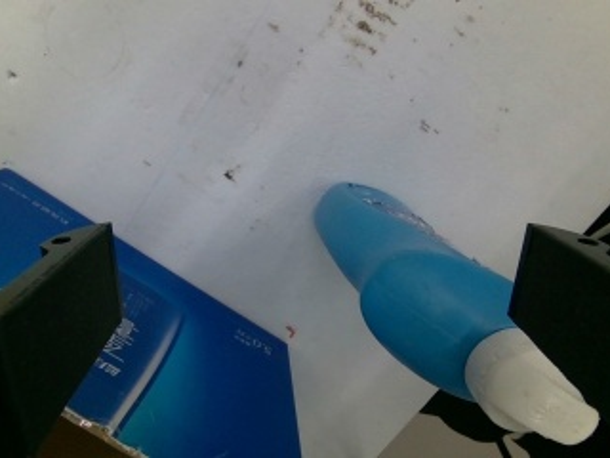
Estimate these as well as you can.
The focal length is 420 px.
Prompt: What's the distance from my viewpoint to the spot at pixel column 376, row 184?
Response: Roughly 0.311 metres.

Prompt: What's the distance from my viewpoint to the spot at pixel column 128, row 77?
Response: Roughly 0.268 metres.

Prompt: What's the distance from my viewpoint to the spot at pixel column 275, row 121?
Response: Roughly 0.289 metres.

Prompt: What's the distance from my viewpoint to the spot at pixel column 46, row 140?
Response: Roughly 0.272 metres.

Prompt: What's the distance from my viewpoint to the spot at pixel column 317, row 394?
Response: Roughly 0.360 metres.

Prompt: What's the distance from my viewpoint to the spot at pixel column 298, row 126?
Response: Roughly 0.292 metres.

